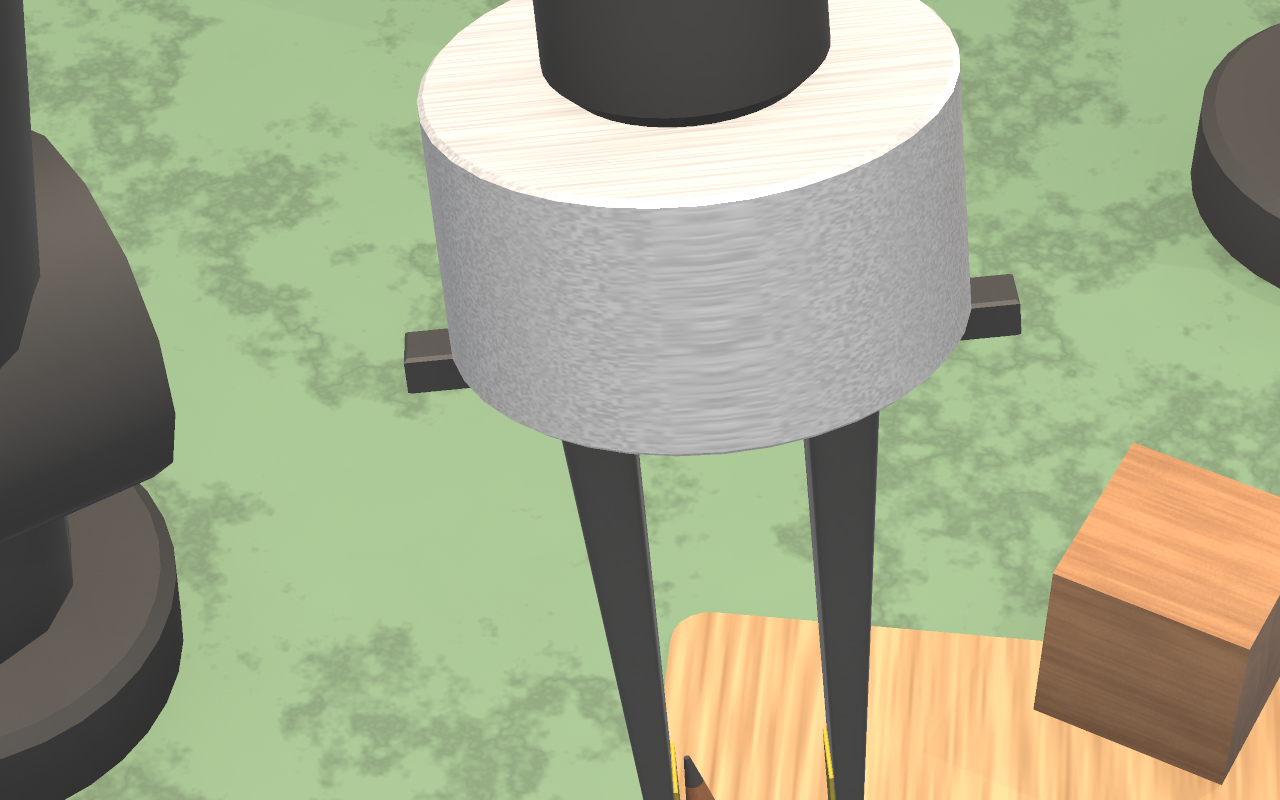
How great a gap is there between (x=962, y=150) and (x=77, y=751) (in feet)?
1.735

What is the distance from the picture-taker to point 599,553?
0.522 meters

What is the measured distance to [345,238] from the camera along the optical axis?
1.145 meters

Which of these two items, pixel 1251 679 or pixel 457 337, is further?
pixel 1251 679

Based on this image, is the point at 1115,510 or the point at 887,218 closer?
the point at 887,218

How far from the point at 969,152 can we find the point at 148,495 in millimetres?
317

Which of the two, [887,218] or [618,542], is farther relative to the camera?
[618,542]

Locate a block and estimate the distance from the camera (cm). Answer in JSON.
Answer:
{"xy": [1167, 615], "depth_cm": 95.5}

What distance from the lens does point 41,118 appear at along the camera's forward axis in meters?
1.185

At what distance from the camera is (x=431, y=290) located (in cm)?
112.8

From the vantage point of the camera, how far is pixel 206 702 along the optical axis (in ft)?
3.300

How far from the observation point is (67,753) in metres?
0.964

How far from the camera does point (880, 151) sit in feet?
1.540

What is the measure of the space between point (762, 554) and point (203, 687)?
0.169 meters

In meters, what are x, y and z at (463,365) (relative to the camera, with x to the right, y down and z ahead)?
(-0.025, -0.005, 0.502)

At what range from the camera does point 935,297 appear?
49.0 centimetres

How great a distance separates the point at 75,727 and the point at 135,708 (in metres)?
0.025

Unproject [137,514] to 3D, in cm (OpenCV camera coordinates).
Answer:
(-14.3, 3.2, 100.9)
